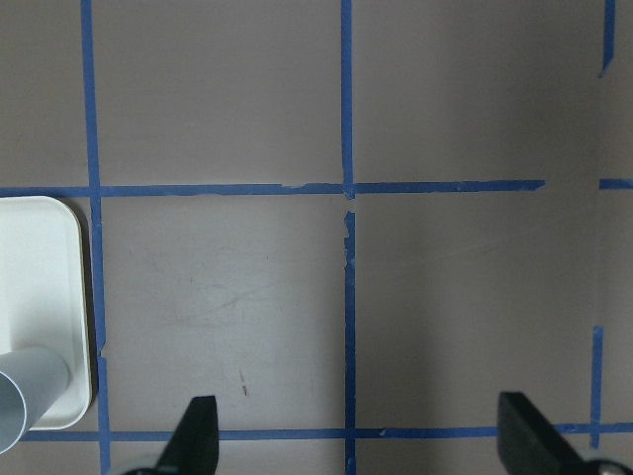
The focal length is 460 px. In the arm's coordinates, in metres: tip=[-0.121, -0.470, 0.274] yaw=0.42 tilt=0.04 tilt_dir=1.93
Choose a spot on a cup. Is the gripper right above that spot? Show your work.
Cup: at (34, 373)
Spot straight below the gripper: (331, 279)
Gap right in the image ≈ -0.258 m
Gap up in the image ≈ -0.070 m
Image right, in the arm's axes = (cos(yaw), sin(yaw)) = (cos(0.42), sin(0.42)) = (0.913, 0.408)
Image up, in the arm's axes = (-sin(yaw), cos(yaw)) = (-0.408, 0.913)
Move = gap right × image right + gap up × image up = -0.258 × (0.913, 0.408) + (-0.070) × (-0.408, 0.913) = (-0.207, -0.169) m
Goal = tip + move = (-0.121, -0.470) + (-0.207, -0.169) = (-0.328, -0.639) m
Length of the move = √((-0.207)² + (-0.169)²) = 0.267 m
Lined up (within 0.02 m)? 0.267 ≥ 0.02, so no
